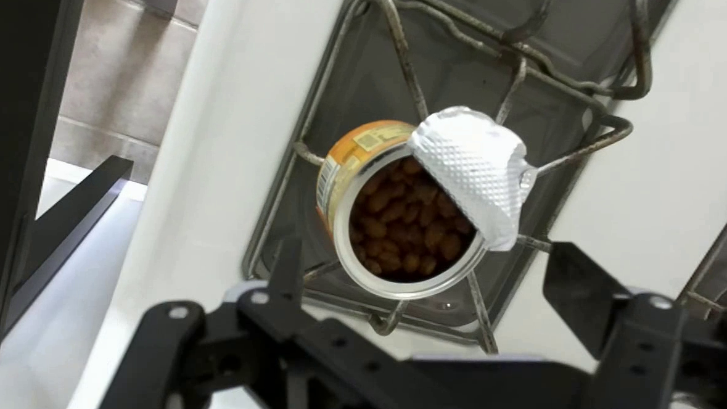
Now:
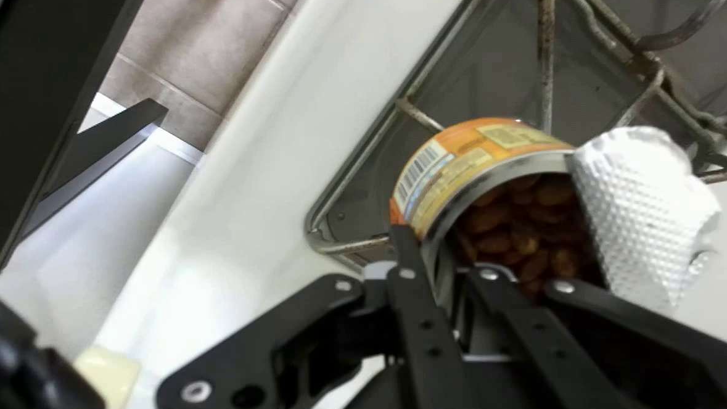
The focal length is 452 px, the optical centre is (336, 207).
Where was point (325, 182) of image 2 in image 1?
[250, 231]
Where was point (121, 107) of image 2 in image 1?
[87, 170]
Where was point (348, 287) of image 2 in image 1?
on the gripper
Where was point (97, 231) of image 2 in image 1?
[83, 302]
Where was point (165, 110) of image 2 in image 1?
[130, 163]
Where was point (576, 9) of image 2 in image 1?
[438, 21]
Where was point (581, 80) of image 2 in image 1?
[463, 80]
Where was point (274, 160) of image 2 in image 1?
[195, 224]
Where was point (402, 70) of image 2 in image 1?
[291, 114]
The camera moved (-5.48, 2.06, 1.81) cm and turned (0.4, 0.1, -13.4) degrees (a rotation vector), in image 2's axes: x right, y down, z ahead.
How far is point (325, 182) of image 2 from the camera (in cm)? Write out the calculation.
Same point in image 1: (250, 231)
Lens distortion: small
With the camera's turn undone = (250, 231) rotated by (-0.4, -0.1, 13.4) degrees = (246, 213)
Shift in x = 246 - 325 = -79 px
Pixels from centre = 246 - 336 = -90 px
Depth = (focal length * move right - pixels from centre * move ahead) / shift = (452 * (-5.48) - (-90) * 1.81) / (-79) = (-2476.96 - (-162.9)) / (-79) = -2314.06 / (-79) = 29.3 cm
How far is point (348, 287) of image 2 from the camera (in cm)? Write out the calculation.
Same point in image 1: it moves with the camera, so can't triangulate
Estimated depth ~ 11.8 cm
